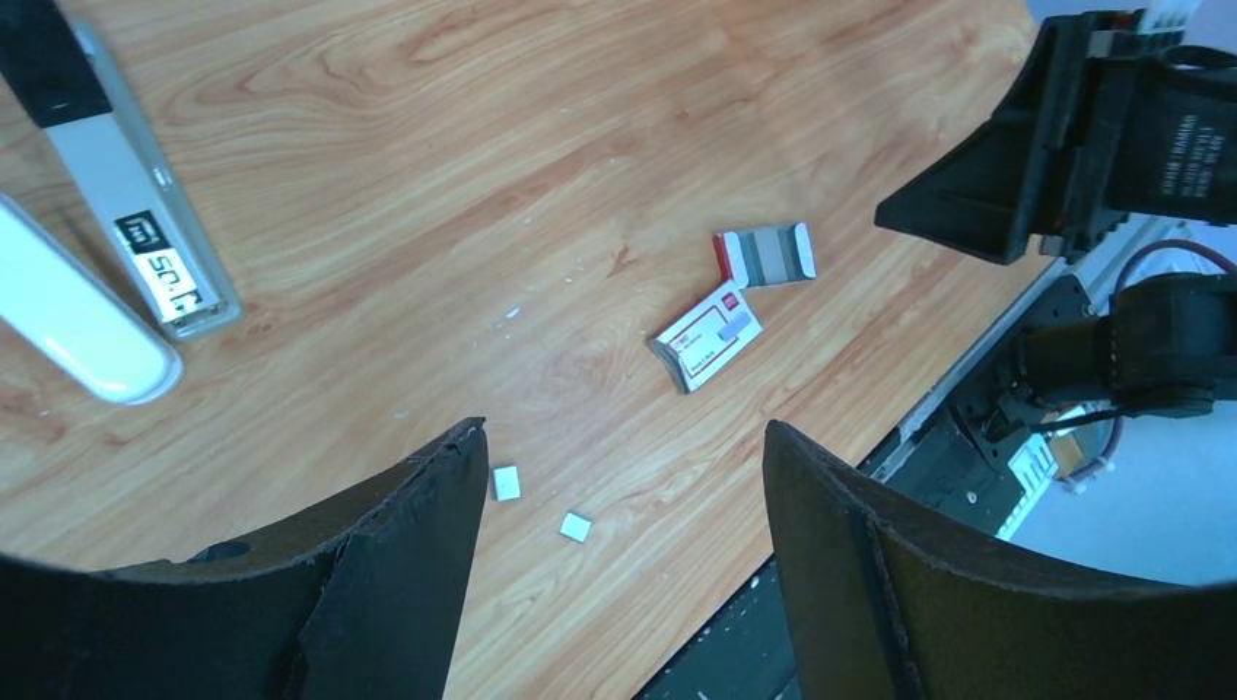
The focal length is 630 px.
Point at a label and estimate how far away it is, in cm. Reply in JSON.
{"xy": [156, 258], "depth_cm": 25.0}
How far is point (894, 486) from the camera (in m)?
0.439
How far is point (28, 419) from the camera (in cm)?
25.8
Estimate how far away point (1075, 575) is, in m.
0.067
